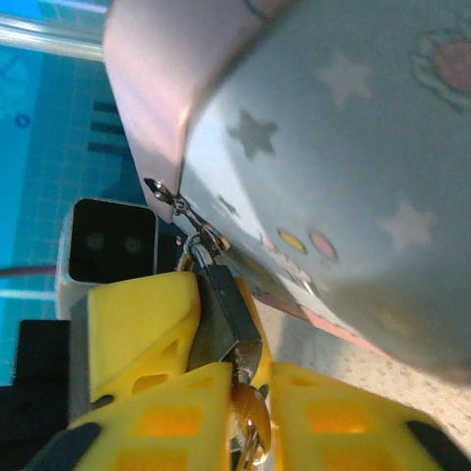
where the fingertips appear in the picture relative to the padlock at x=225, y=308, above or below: below
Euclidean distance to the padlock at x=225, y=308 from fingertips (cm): 1.8
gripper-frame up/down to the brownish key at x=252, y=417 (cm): down by 1.0
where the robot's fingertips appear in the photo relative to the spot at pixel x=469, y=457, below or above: above
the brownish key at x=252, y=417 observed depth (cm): 9.5
